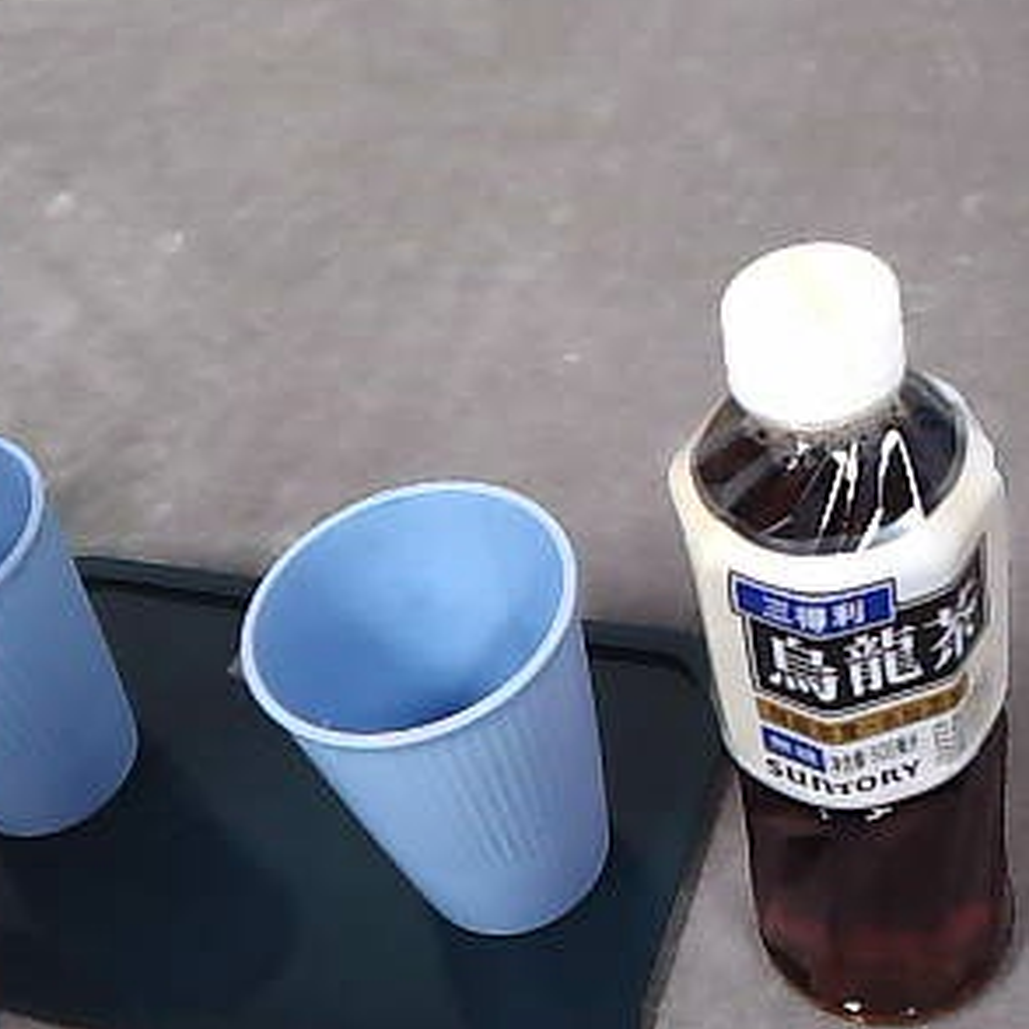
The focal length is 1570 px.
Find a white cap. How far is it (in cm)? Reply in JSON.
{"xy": [813, 316], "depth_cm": 26.8}
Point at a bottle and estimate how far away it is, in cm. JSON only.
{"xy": [838, 498], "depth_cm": 27.8}
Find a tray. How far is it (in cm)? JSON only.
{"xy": [222, 922], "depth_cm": 45.1}
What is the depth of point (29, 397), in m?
0.641
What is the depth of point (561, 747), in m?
0.381
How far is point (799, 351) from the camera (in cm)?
26.7
